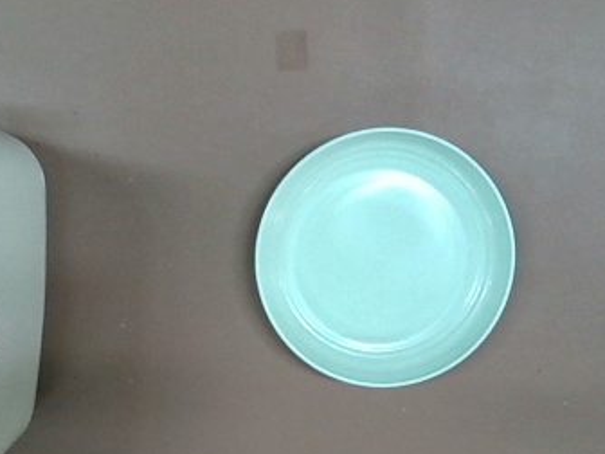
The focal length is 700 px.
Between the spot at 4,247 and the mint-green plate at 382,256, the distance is 27.5 centimeters.
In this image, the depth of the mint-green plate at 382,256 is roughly 54.7 centimeters.
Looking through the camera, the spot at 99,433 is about 54.9 centimeters away.
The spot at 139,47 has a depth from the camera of 52.9 centimeters.
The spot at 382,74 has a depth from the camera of 54.4 centimeters.
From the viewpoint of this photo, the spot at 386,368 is 54.6 centimeters away.
